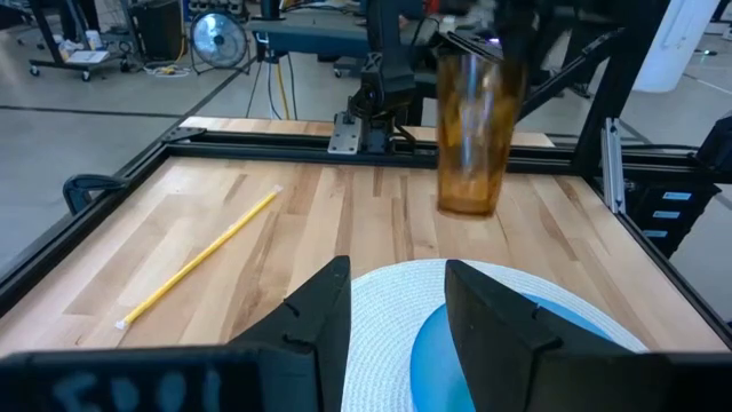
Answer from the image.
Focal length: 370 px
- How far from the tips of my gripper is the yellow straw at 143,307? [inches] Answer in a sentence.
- The fingertips are 14.4 inches from the yellow straw at 143,307.
